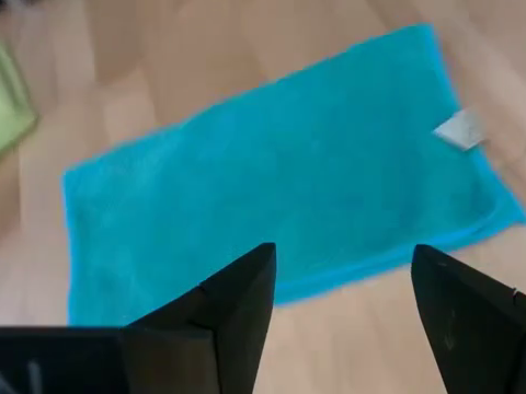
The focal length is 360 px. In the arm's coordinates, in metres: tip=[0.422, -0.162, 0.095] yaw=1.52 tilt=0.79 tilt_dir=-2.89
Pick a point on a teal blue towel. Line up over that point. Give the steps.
Teal blue towel: pixel (309, 167)
Spot straight below the gripper: (383, 299)
Offset right in the picture ≈ -0.038 m
Offset up in the picture ≈ 0.079 m
Picture right, in the arm's axes = (cos(yaw), sin(yaw)) = (cos(1.52), sin(1.52)) = (0.051, 0.999)
Picture up, in the arm's axes = (-sin(yaw), cos(yaw)) = (-0.999, 0.051)
Move = offset right · picture right + offset up · picture up = -0.038 · (0.051, 0.999) + 0.079 · (-0.999, 0.051) = (-0.081, -0.034) m
New position = tip + move = (0.422, -0.162) + (-0.081, -0.034) = (0.341, -0.196) m
Length of the move = √((-0.081)² + (-0.034)²) = 0.088 m
Lined up before moving (within 0.02 m)? 0.088 ≥ 0.02, so no
